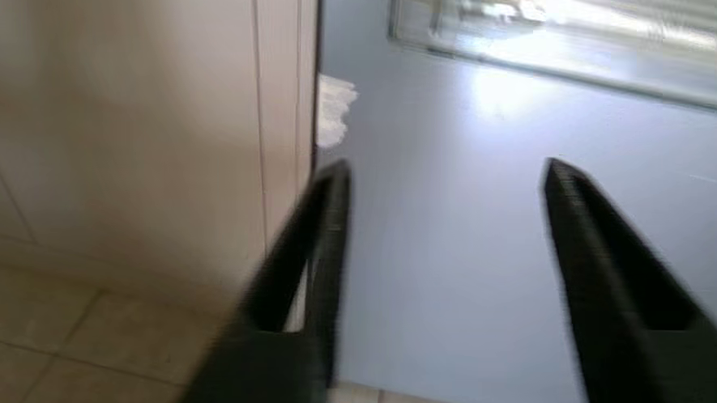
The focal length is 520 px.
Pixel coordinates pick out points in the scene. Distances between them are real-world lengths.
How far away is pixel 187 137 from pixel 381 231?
0.311m

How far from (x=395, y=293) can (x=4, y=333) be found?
0.769 m

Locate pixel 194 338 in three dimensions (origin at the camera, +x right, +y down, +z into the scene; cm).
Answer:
(-31.9, 26.8, 106.2)

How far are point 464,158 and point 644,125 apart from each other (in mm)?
186

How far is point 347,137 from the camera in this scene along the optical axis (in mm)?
593

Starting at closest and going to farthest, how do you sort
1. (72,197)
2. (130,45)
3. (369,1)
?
(369,1), (130,45), (72,197)

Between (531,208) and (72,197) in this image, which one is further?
(72,197)

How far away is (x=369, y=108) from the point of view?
0.559 meters

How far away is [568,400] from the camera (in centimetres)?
90.6

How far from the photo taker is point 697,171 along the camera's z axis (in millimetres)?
518

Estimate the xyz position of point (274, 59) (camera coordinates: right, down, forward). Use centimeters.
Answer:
(-10.1, -17.3, 64.3)

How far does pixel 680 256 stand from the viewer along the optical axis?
0.608 meters

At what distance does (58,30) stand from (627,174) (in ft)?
2.313

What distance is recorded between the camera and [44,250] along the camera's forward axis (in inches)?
42.14

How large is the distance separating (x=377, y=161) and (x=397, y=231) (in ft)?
0.390

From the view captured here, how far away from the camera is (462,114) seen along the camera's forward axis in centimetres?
53.6

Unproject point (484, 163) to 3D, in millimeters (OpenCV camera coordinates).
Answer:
(140, -43, 574)

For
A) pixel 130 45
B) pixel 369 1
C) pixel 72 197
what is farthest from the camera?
pixel 72 197

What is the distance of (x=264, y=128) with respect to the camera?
28.43 inches

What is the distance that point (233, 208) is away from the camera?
85.6 centimetres

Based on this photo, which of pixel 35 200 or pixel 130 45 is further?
pixel 35 200

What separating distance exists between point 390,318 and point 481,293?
0.165 meters

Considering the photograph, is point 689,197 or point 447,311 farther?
point 447,311
